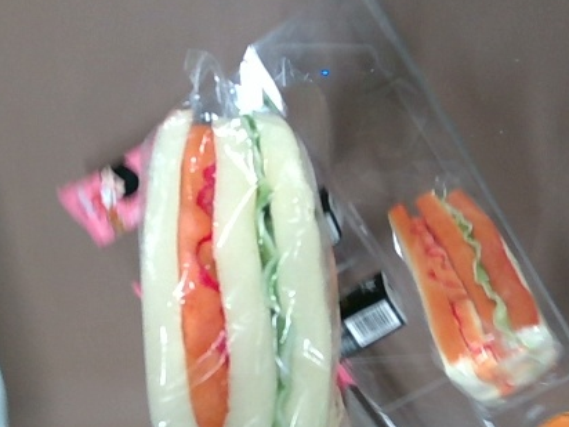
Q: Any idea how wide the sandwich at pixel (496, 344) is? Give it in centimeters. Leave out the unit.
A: 4.9
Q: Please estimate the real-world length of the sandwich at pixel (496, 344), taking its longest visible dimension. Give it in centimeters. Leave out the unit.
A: 11.9
